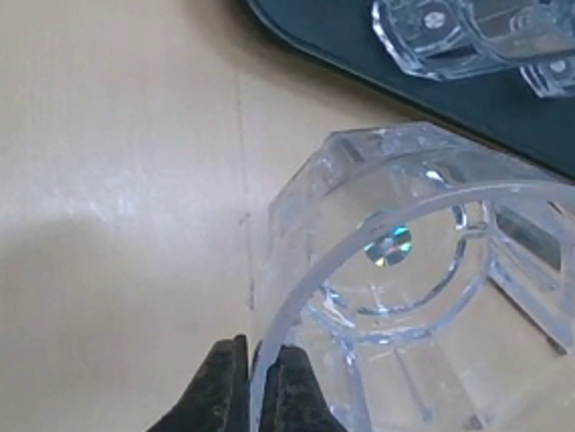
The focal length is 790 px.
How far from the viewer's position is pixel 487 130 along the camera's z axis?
0.385 meters

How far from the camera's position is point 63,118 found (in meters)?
0.281

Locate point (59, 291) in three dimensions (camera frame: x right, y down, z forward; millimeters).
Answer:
(-79, 27, 274)

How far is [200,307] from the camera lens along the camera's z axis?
0.304 meters

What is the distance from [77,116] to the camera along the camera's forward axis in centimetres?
28.4

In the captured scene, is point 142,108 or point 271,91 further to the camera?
point 271,91

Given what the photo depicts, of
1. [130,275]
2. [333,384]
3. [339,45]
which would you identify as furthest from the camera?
[339,45]

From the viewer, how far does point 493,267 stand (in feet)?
0.653

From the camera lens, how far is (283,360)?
13.0 cm

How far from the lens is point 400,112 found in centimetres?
37.5

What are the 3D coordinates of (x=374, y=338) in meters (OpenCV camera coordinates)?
(0.023, 0.032, 0.204)

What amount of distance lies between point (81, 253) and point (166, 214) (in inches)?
1.43

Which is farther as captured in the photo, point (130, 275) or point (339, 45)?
point (339, 45)

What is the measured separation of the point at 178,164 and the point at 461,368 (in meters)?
0.151

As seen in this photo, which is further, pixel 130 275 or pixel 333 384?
pixel 130 275

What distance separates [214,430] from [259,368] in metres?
0.030

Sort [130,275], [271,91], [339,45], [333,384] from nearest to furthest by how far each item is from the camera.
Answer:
[333,384]
[130,275]
[271,91]
[339,45]

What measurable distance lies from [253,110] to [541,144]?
0.184m

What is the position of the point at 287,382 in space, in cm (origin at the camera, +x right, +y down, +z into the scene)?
(0.0, 2.5, 11.8)

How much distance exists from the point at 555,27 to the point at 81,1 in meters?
0.178

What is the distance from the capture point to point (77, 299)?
27.7 centimetres

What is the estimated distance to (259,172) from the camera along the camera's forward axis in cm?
32.6

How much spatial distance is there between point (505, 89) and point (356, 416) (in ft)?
0.891
